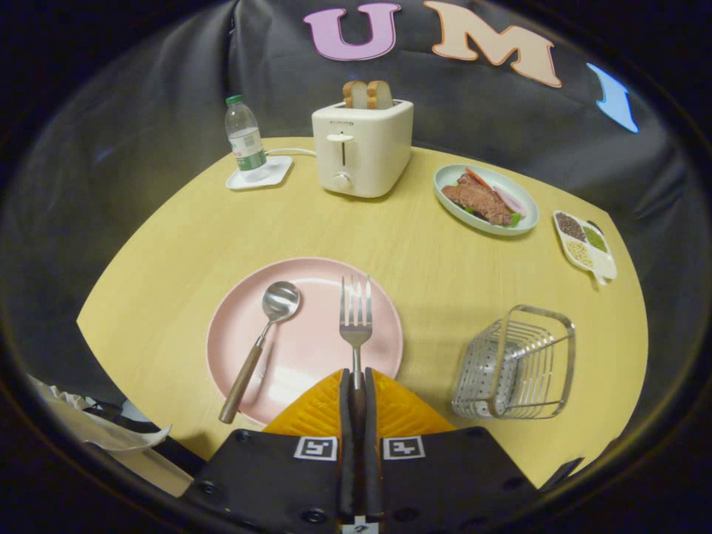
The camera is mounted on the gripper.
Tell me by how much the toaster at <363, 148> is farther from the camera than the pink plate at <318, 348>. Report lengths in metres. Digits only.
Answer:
0.060
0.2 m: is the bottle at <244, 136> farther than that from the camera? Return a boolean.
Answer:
True
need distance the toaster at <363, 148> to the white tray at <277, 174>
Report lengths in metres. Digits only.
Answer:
0.232
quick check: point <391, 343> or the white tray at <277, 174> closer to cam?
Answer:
point <391, 343>
